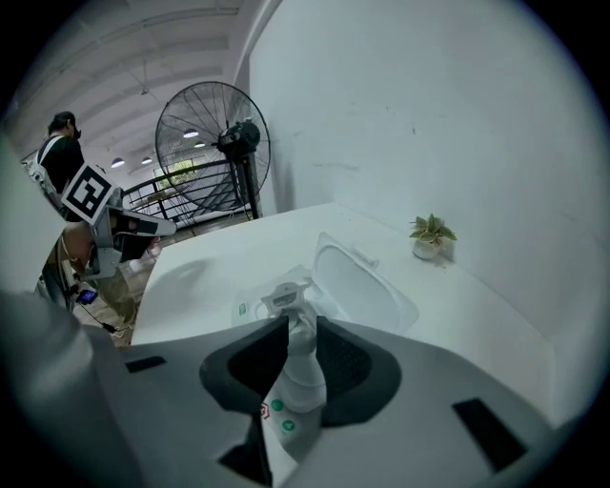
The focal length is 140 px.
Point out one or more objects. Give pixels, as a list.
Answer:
- pack [270,303]
- wet wipe [300,366]

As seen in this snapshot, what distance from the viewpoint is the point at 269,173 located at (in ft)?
3.508

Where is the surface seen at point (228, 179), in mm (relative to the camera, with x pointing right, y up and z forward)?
(-1422, 1228, 2316)

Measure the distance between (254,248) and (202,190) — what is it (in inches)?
107.36

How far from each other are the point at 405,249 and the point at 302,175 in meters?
0.574

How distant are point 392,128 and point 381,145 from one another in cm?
5.1

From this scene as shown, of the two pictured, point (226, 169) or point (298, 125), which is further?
point (226, 169)

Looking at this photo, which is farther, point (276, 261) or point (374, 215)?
point (374, 215)

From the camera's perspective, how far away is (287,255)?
275 mm

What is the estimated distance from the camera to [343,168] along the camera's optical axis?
1.430ft

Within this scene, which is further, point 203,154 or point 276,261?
point 203,154

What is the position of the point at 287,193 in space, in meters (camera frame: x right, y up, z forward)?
(-0.118, 0.341, 0.880)

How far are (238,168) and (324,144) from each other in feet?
1.625

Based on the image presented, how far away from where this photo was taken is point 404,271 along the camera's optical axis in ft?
0.750

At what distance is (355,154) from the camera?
376 millimetres

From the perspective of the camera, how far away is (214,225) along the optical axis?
2.227 m

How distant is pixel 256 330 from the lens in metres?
0.083

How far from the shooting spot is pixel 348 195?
1.509ft
